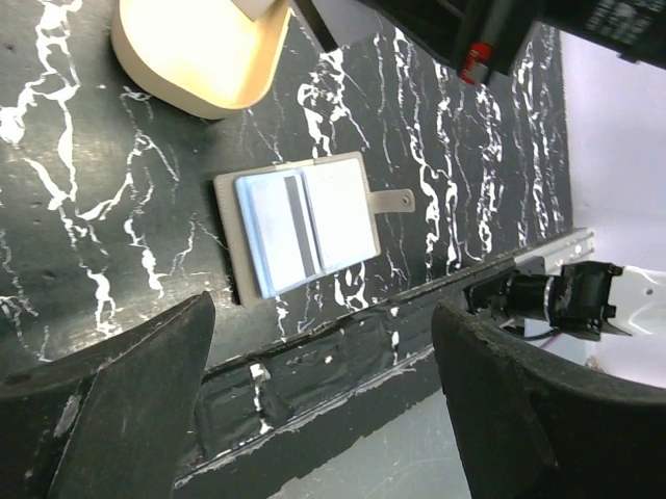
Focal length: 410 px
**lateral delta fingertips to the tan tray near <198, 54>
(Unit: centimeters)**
left 9.2 cm

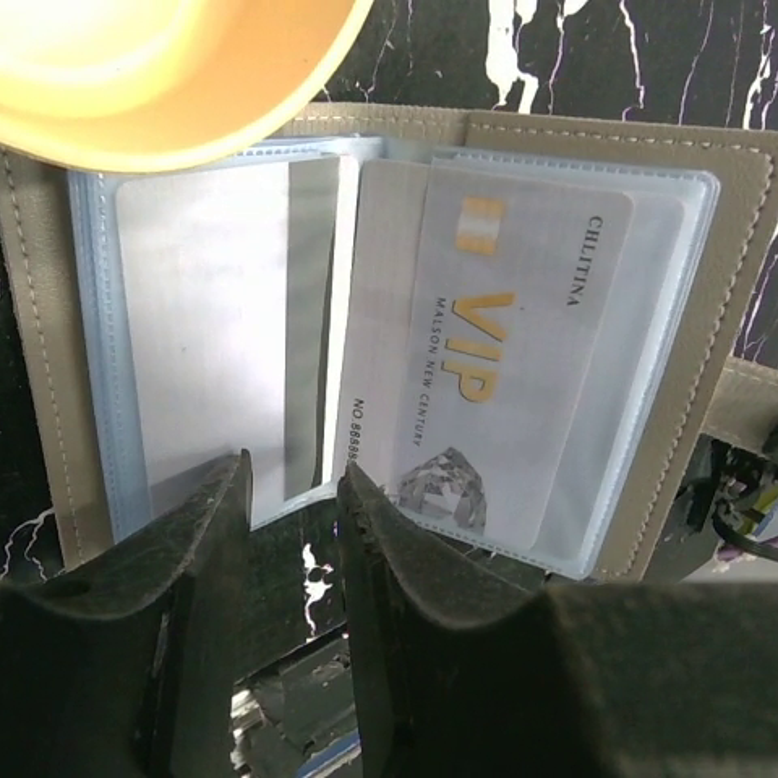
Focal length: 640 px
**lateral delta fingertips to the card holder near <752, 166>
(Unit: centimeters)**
right 8.1 cm

